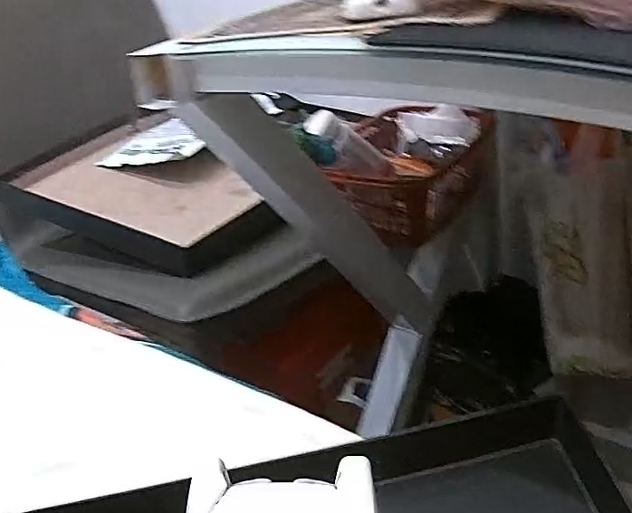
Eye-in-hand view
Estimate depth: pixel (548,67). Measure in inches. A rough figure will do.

The depth is 10 in.

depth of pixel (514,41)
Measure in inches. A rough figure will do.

Roughly 11 in from the viewpoint.

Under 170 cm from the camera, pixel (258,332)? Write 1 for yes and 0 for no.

1

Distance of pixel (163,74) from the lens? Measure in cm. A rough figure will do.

Looks like 41 cm.

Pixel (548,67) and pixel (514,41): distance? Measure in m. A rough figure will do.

Best guess: 0.03 m.

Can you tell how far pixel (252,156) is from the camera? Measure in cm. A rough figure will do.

Looks like 48 cm.

